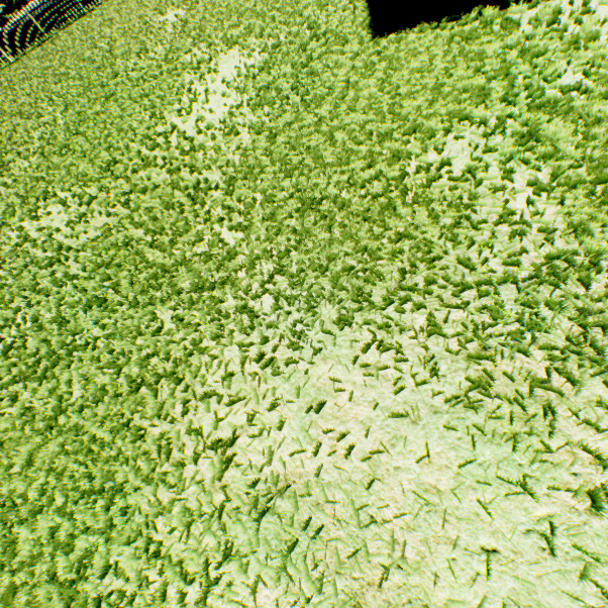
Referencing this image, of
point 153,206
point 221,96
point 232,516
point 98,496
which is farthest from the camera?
point 221,96

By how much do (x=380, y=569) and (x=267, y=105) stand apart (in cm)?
533

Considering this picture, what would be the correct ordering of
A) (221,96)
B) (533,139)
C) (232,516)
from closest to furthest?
(232,516) → (533,139) → (221,96)

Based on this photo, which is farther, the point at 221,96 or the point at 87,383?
the point at 221,96

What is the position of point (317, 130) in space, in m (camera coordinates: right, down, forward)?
(0.17, -2.13, 3.99)

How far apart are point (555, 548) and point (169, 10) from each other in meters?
14.9

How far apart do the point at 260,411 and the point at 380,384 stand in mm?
925

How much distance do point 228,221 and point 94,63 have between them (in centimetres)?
1099

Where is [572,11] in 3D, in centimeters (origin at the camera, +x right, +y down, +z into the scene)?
(282, -307, 342)

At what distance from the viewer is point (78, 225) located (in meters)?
4.98

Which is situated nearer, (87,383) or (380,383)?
(380,383)

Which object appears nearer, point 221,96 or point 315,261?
point 315,261

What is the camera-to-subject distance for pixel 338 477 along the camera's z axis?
80.2 inches

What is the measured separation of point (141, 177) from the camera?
198 inches

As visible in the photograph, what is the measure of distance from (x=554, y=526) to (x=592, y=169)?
249 cm

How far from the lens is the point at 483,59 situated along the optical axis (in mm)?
3543

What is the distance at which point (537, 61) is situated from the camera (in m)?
3.21

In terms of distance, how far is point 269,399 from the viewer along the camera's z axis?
2.47 m

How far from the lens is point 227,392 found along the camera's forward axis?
8.63 feet

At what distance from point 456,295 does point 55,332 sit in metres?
4.28

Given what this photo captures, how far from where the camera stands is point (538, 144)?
2744mm

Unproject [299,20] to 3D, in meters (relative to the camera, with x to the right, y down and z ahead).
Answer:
(-0.08, -5.17, 5.94)

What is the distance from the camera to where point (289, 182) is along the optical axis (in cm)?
361
